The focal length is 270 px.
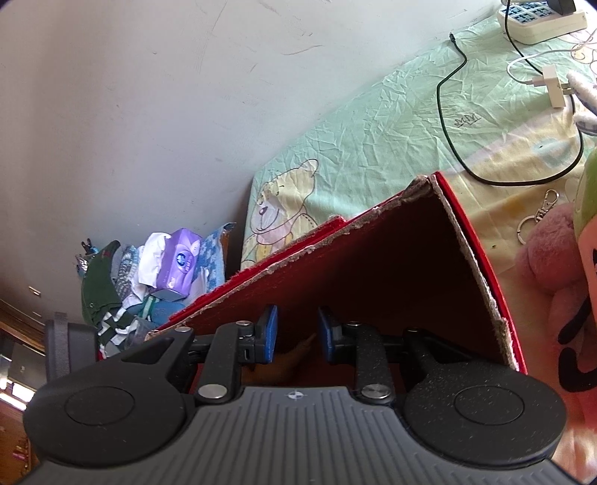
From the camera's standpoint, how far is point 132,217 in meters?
0.676

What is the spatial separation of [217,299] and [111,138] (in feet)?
1.804

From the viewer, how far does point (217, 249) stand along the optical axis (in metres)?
0.562

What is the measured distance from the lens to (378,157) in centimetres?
34.1

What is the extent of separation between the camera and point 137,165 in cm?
55.0

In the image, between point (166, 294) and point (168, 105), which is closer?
point (168, 105)

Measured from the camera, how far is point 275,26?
1.159ft

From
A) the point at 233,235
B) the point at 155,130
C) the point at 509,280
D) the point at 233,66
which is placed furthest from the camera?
the point at 233,235

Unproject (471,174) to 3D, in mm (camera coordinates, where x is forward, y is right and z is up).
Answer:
(228, 171, 68)

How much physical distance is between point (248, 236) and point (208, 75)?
30.3 cm

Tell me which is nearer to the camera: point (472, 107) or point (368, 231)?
point (368, 231)

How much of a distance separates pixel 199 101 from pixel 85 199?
0.458 metres

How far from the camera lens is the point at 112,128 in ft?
1.529

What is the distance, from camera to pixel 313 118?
495mm

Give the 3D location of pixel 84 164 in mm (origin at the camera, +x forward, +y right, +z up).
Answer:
(523, -526, 195)

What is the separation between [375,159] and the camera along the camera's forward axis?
1.126 ft

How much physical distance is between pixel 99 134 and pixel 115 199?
0.203m

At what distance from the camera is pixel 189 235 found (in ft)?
2.002

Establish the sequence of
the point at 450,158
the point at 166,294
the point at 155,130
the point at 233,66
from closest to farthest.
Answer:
the point at 450,158
the point at 233,66
the point at 155,130
the point at 166,294

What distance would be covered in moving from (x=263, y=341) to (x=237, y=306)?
80mm

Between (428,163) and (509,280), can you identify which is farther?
(428,163)

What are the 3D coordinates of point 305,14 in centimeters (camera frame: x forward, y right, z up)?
(33.7, 1.4, 36.9)

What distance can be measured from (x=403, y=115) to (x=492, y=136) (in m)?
0.146
